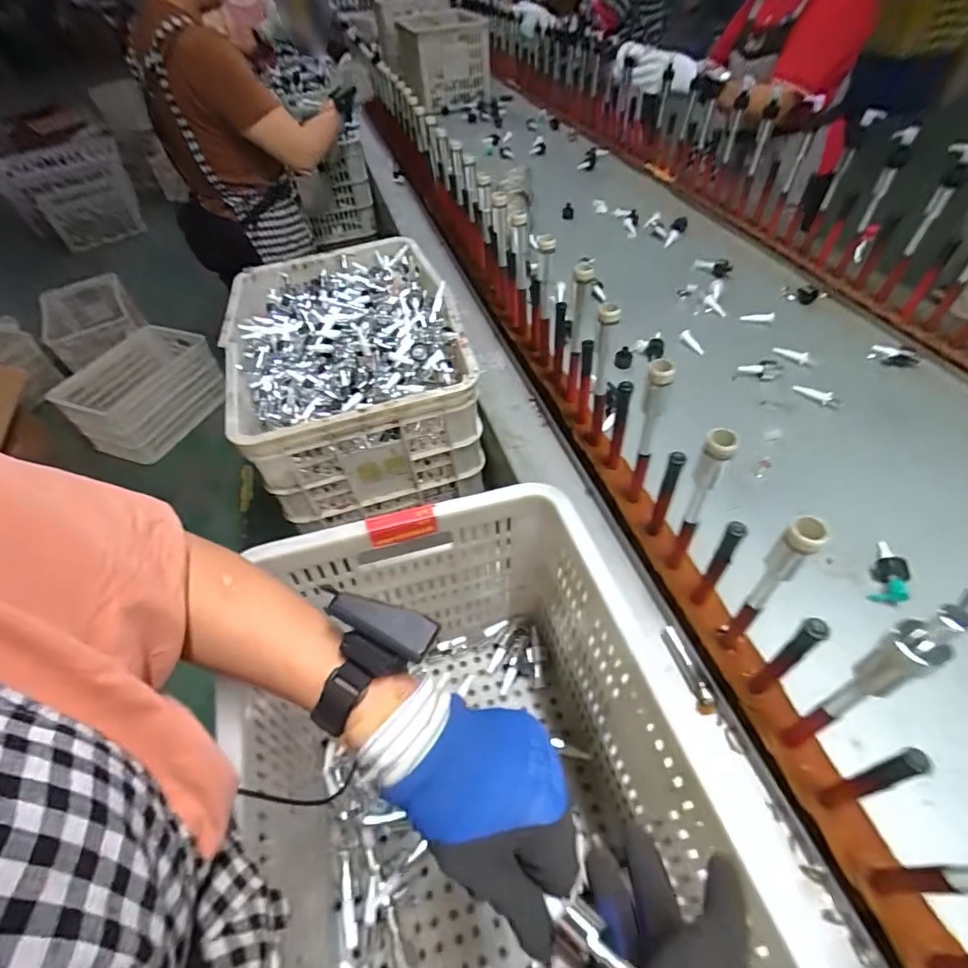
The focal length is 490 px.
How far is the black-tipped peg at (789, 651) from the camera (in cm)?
43.8
